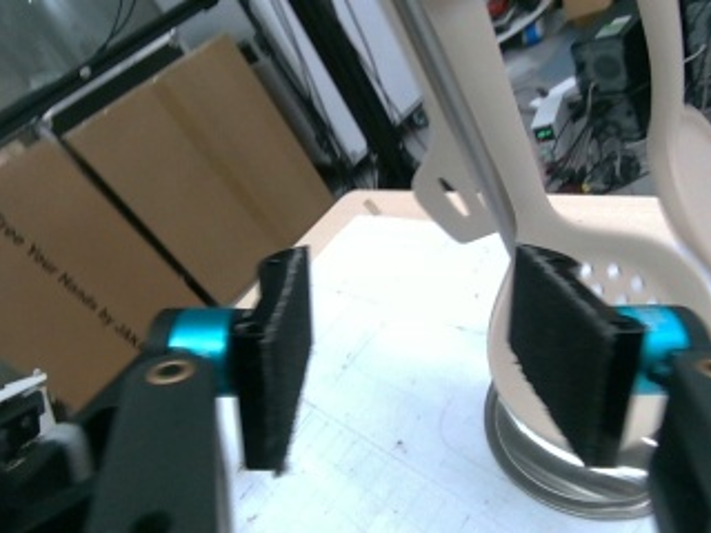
Q1. What is the distance between the camera and the spot at (523, 263) (cm)? Number only.
A1. 9.9

Q2. Compute the depth of the spot at (616, 480) in camera coordinates. [cm] Number only.
A2. 27.2

Q3. Need to know the nearer one: the spot at (121, 411) or the spot at (461, 145).
A3. spot at (121, 411)

Q4. Estimate how far from the lens the spot at (238, 234) is. [cm] Number only.
A4. 208.8

